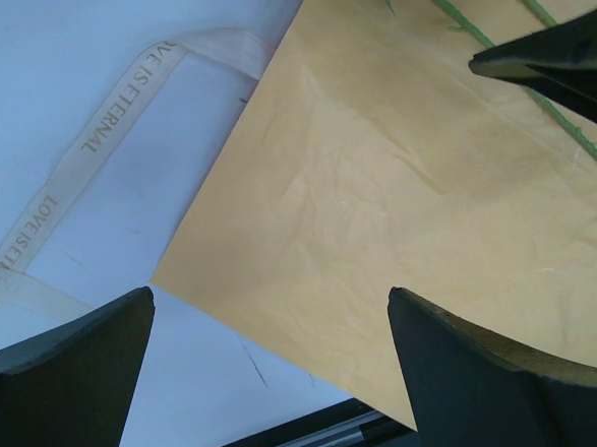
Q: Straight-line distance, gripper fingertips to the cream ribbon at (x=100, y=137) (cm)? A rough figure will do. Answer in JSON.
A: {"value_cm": 21}
